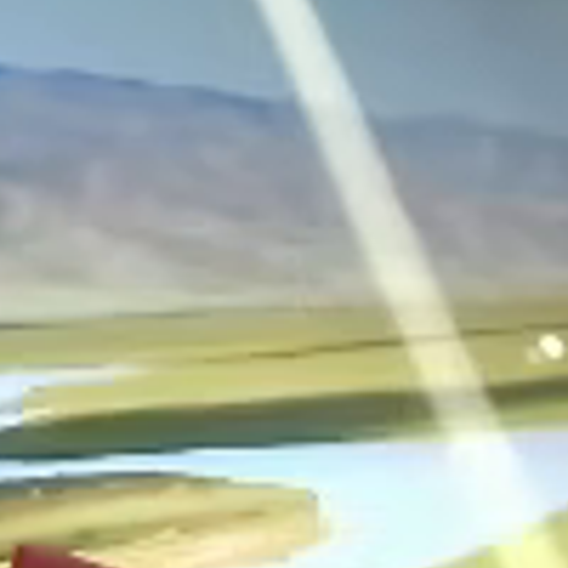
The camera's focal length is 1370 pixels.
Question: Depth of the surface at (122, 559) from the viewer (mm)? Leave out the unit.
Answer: 503

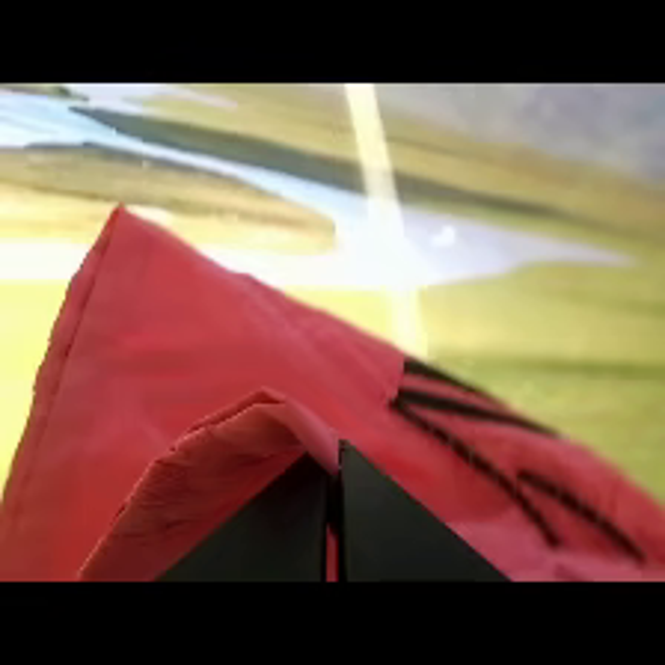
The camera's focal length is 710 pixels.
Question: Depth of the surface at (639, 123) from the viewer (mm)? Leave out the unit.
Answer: 676

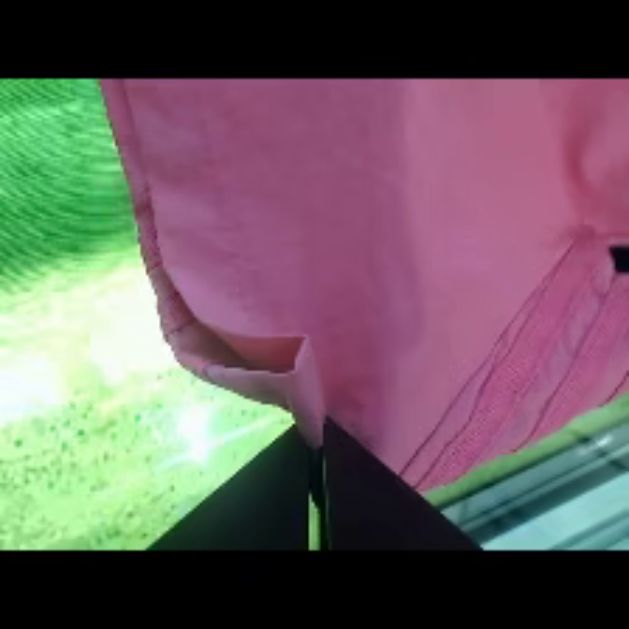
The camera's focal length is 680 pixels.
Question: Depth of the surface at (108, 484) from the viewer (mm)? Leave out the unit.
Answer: 224

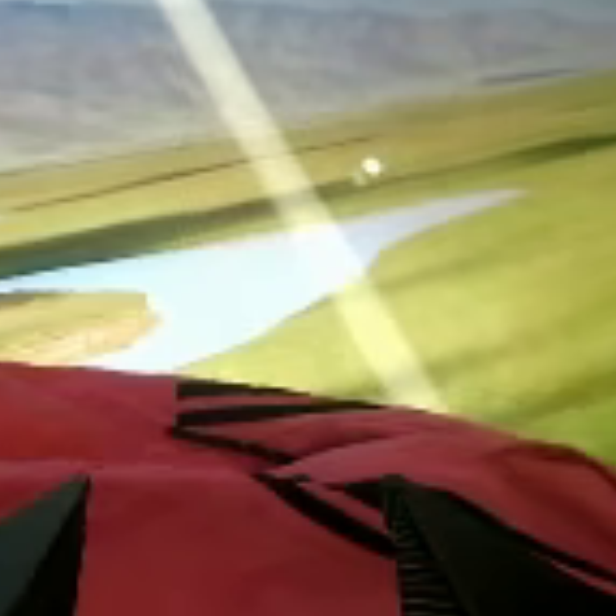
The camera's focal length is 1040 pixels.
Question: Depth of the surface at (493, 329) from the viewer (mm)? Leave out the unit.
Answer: 686

